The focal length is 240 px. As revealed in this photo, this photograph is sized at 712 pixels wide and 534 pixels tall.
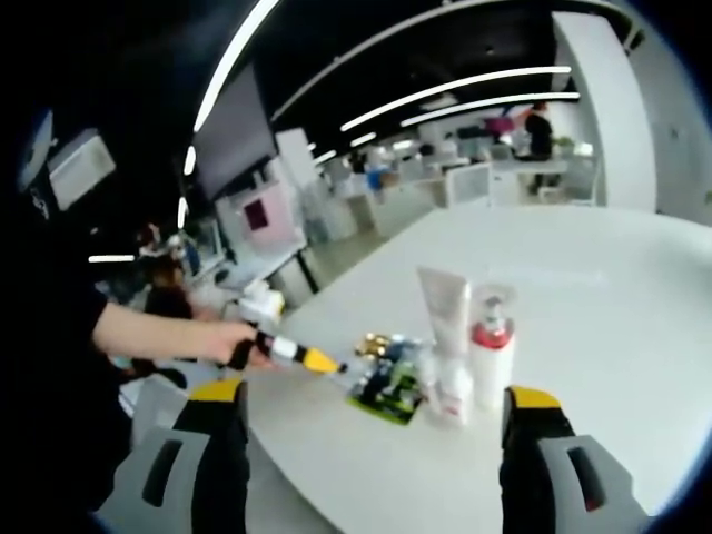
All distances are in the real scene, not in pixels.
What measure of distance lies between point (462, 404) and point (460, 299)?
10.8 centimetres

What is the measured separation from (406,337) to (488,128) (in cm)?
465.4

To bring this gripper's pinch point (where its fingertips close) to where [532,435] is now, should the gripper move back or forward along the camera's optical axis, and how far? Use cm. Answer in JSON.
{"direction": "back", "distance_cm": 7.6}

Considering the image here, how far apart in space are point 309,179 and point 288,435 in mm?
4379

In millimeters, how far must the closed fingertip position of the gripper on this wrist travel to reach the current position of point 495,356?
127

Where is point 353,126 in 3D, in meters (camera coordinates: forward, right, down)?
(4.297, -0.348, -3.277)

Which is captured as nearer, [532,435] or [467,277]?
[532,435]

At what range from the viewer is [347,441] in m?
0.264

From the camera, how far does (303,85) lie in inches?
100.28

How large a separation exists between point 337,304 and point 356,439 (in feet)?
1.285

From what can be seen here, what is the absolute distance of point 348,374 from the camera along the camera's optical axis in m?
0.381

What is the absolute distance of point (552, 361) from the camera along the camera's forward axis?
9.83 inches

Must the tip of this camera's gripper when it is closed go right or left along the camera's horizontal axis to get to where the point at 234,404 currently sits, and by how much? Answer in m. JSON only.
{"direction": "left", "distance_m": 0.067}

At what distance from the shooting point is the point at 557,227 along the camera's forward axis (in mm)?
578

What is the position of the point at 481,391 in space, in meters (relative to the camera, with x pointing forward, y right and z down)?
(0.227, 0.128, 0.129)

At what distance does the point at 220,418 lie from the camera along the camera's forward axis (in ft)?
0.210

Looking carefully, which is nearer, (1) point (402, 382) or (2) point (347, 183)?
(1) point (402, 382)

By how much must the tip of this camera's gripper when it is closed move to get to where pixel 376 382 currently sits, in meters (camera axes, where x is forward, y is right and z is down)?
(0.216, 0.000, 0.106)

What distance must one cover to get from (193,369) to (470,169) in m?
2.011

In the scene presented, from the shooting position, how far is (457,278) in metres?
0.199

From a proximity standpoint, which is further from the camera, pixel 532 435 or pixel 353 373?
pixel 353 373

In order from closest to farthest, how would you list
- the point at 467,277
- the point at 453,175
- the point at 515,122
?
the point at 467,277 → the point at 453,175 → the point at 515,122

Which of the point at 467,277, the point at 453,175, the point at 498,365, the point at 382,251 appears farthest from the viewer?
the point at 453,175

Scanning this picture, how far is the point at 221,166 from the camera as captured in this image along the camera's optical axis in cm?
66.3

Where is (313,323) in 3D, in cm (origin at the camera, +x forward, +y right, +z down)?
(57.3, -14.1, 11.2)

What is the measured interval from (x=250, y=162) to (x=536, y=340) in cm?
80.6

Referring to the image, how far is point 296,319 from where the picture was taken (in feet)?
2.023
